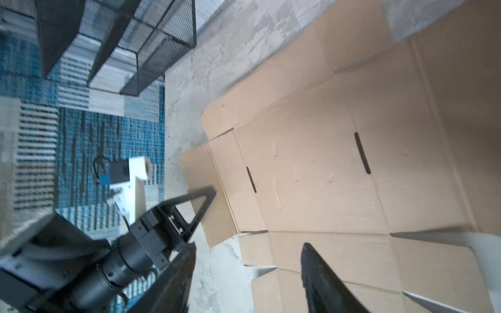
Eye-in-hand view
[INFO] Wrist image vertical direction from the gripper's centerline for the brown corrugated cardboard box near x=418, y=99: up
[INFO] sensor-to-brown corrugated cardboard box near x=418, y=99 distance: 15.8 cm
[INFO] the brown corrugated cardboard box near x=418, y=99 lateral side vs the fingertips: right
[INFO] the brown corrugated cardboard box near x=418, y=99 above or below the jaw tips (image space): above
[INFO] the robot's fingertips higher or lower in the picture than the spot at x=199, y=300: higher
